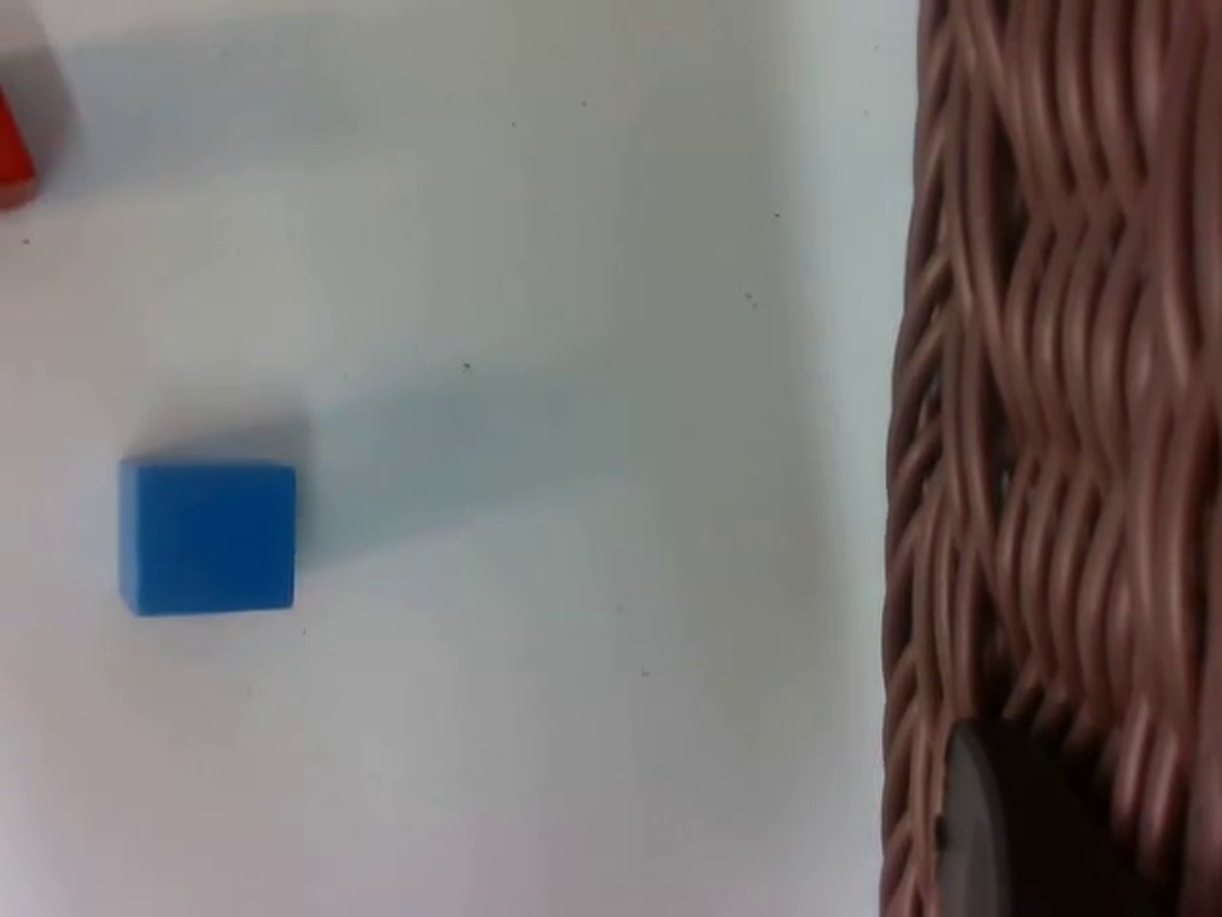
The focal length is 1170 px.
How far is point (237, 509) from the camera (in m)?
0.225
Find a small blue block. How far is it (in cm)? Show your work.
Location: (205, 530)
Edge pixels: (121, 536), (294, 536)
Apparent size = 294 - 121 = 173 px
True size ~ 3.2 cm
Depth = focal length * true size / apparent size = 1170 * 3.2 / 173 = 21.6 cm
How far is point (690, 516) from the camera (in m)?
0.307
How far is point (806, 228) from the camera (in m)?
0.321
